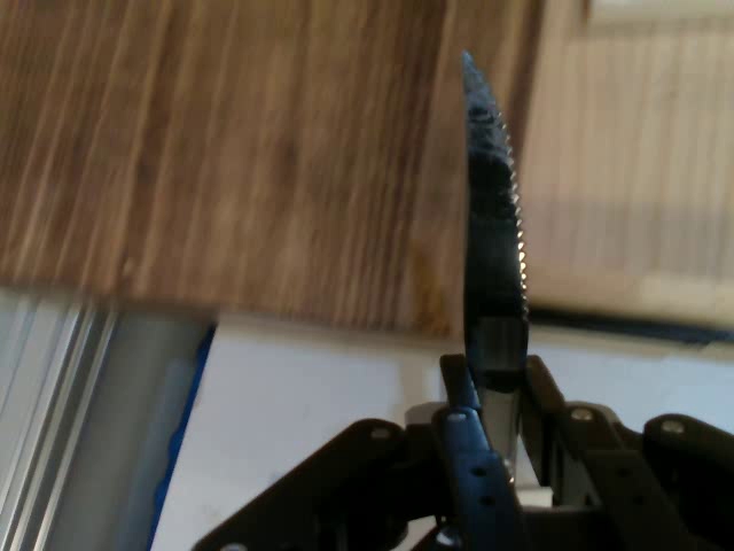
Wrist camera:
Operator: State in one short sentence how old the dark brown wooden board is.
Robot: I can't tell the board's age from the photo.
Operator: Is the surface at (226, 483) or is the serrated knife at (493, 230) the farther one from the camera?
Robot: The surface at (226, 483)
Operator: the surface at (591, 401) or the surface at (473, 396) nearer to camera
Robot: The surface at (473, 396)
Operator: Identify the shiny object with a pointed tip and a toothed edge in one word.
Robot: Knife
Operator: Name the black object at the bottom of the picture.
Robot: A robotic gripper
